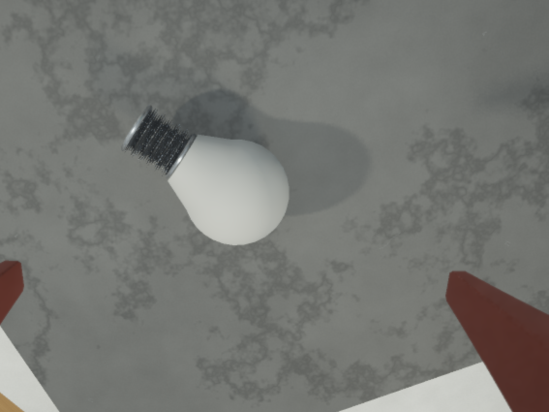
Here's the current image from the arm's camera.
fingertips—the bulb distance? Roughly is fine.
0.09 m
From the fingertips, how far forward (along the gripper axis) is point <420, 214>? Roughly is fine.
0.14 m
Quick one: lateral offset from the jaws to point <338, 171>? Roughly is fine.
0.05 m to the right
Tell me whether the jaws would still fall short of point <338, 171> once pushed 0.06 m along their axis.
yes
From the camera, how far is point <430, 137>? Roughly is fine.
0.25 m
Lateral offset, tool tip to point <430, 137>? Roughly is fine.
0.10 m to the right
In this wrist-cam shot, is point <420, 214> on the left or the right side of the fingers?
right
